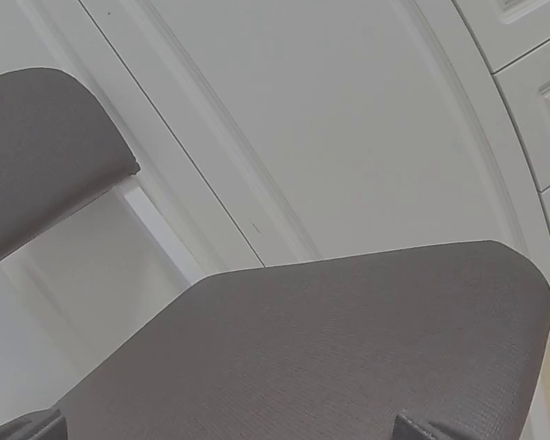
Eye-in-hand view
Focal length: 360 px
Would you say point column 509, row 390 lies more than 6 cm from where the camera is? Yep.
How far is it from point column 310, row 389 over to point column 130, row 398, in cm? approx 15.0 cm
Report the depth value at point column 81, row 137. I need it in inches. 15.1 in, roughly.
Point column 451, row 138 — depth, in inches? It's roughly 17.9 in from the lens.
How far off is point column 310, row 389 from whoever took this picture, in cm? The camera is 14.7 cm from point column 310, row 389.
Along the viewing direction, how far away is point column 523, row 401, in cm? I'd estimate 10.3 cm.
